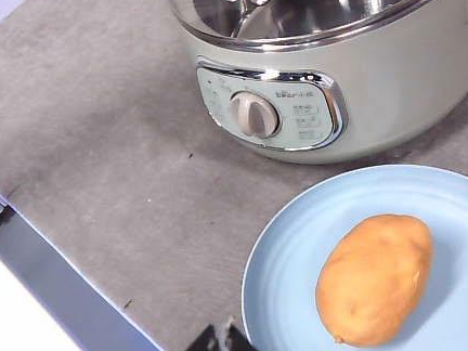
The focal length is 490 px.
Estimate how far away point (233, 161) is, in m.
0.46
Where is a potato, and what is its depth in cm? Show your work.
Pixel: (372, 280)
Edges: (339, 341), (407, 215)
Span in pixels = sqrt((407 - 339)**2 + (341 - 215)**2) = 143 px
Actual span ~ 9.2 cm
Depth = focal length * actual span / span in pixels = 490 * 9.2 / 143 = 31.5 cm
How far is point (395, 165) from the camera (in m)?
0.37
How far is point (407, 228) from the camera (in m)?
0.31
